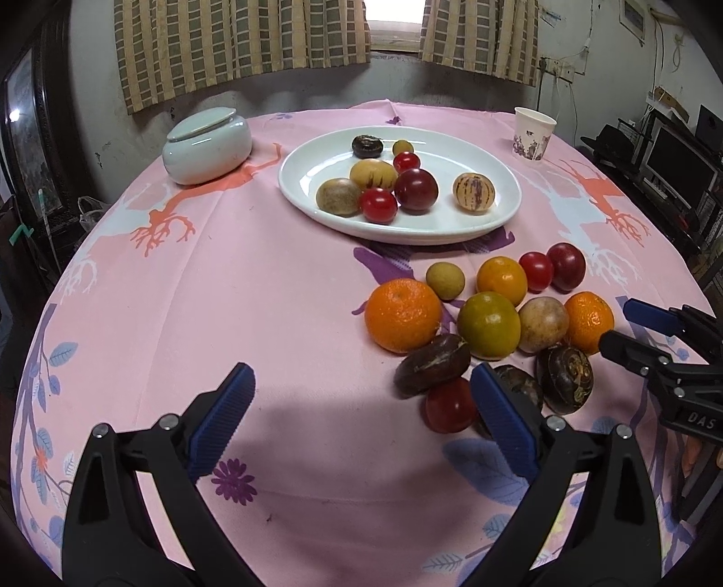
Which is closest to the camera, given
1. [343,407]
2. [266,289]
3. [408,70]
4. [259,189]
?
[343,407]

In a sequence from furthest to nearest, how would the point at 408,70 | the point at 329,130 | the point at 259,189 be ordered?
the point at 408,70 > the point at 329,130 > the point at 259,189

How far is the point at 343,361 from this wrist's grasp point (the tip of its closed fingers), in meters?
0.04

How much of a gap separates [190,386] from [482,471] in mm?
183

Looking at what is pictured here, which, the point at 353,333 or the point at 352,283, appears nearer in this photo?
the point at 353,333

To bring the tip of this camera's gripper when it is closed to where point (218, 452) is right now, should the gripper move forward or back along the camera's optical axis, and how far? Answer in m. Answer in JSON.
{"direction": "back", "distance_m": 0.059}

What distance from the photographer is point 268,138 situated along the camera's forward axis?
1.251ft

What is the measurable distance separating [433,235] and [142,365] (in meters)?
0.23

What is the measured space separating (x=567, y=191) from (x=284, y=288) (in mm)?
396

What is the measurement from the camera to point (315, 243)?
22.6cm

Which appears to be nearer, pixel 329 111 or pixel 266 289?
pixel 266 289

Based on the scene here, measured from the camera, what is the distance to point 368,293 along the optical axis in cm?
19.6

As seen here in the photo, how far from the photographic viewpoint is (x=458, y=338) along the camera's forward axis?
0.13 meters

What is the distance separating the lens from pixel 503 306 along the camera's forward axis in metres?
0.15

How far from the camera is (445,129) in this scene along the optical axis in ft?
1.36

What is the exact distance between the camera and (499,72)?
0.62 metres

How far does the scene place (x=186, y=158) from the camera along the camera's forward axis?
0.924 feet

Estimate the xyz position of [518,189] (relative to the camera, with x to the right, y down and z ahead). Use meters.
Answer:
(0.159, -0.098, 0.238)

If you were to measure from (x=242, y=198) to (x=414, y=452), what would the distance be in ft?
0.95

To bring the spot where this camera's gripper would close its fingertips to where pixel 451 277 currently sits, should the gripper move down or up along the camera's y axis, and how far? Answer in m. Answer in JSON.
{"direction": "up", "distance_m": 0.041}

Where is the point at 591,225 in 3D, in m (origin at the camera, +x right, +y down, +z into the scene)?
(0.290, -0.076, 0.256)

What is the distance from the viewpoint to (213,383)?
0.488 feet

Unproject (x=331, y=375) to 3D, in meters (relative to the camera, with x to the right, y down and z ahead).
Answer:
(-0.018, 0.052, 0.158)

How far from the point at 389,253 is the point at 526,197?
21.4 cm

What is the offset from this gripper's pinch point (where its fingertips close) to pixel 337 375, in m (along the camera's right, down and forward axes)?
(-0.014, 0.018, 0.028)

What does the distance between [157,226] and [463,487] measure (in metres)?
0.37

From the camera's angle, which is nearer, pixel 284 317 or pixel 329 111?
pixel 284 317
